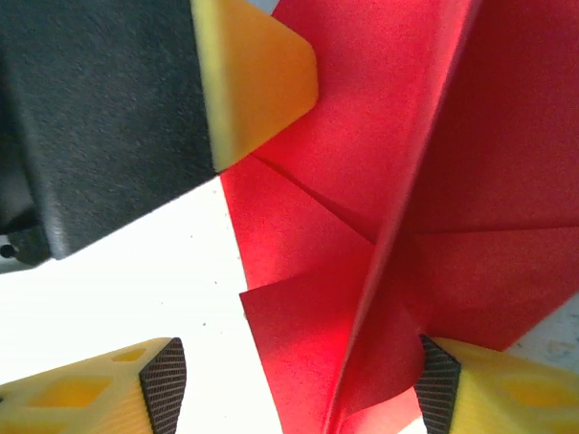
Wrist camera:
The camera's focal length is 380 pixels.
**Question:** Pixel 203,302 or pixel 558,164: which one is nearer the camera?
1. pixel 558,164
2. pixel 203,302
**Answer:** 1

**Question:** Which is closer to where the photo was taken from, pixel 155,129 or pixel 451,292?
1. pixel 155,129
2. pixel 451,292
**Answer:** 1

**Question:** Measure the straight-line distance from pixel 203,302 to pixel 155,129.
1. 0.14 m
2. 0.09 m
**Answer:** 2

**Question:** closer one? pixel 17,326 / pixel 231,135
1. pixel 231,135
2. pixel 17,326
**Answer:** 1

**Question:** Can you tell how far pixel 550,286 is from the camera?
1. 0.08 m
2. 0.11 m
**Answer:** 1

